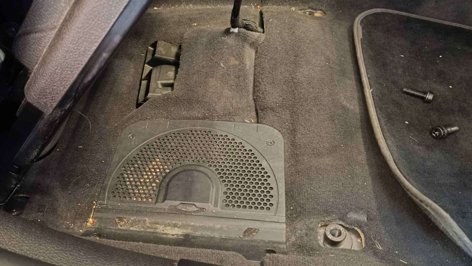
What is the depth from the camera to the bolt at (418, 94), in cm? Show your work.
Edges: (402, 91), (433, 96)
Actual size parallel to the image plane: about 4.5 cm
Size in the image = sqrt((433 - 402)^2 + (96 - 91)^2) = 31 px
Focal length: about 410 px
Distance from the camera = focal length * actual size / size in the image = 410 * 4.5 / 31 = 59.5 cm
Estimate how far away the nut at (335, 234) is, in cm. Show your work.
Edges: (324, 234), (346, 234)
Actual size parallel to the image plane: about 2.5 cm
Size in the image = 346 - 324 = 22 px
Distance from the camera = focal length * actual size / size in the image = 410 * 2.5 / 22 = 46.6 cm
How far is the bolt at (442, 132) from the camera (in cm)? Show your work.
Edges: (430, 133), (458, 130)
Actual size parallel to the image plane: about 3.6 cm
Size in the image = sqrt((458 - 430)^2 + (133 - 130)^2) = 28 px
Distance from the camera = focal length * actual size / size in the image = 410 * 3.6 / 28 = 52.7 cm
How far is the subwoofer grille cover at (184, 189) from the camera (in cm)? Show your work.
Edges: (92, 211), (286, 238)
Actual size parallel to the image plane: about 24.9 cm
Size in the image = sqrt((286 - 92)^2 + (238 - 211)^2) = 196 px
Distance from the camera = focal length * actual size / size in the image = 410 * 24.9 / 196 = 52.1 cm
